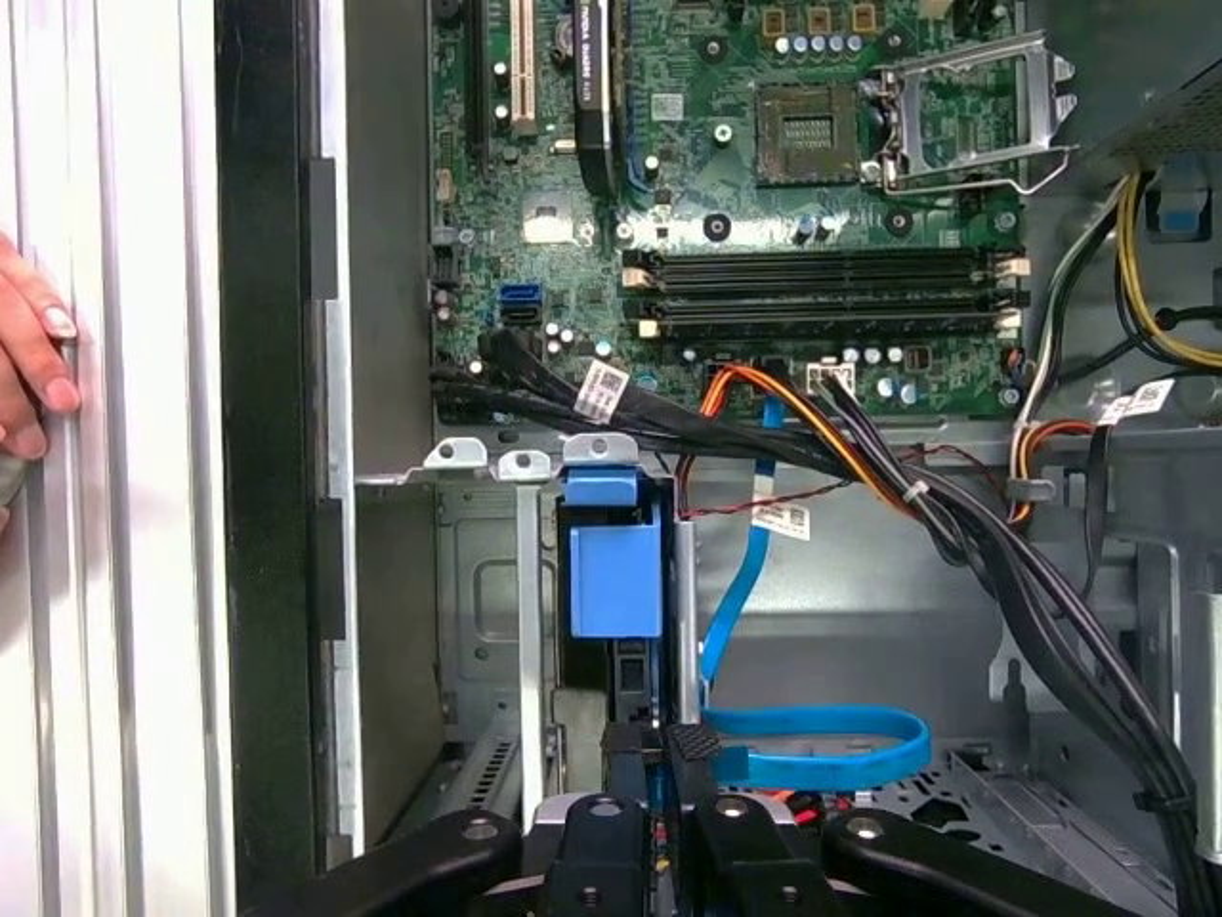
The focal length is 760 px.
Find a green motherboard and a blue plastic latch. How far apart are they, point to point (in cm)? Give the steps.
Green motherboard: at (680, 268), depth ≈ 31.0 cm
Blue plastic latch: at (613, 558), depth ≈ 17.8 cm
Gap across the image ≈ 10.7 cm
Depth gap = 31.0 − 17.8 = 13.2 cm
Straight-line distance = √(gap across the image² + depth gap²) = √(10.7² + 13.2²) = 17.0 cm
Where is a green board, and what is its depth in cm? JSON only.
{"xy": [527, 220], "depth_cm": 31.9}
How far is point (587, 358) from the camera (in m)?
0.317
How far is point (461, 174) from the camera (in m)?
0.320
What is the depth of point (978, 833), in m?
0.267
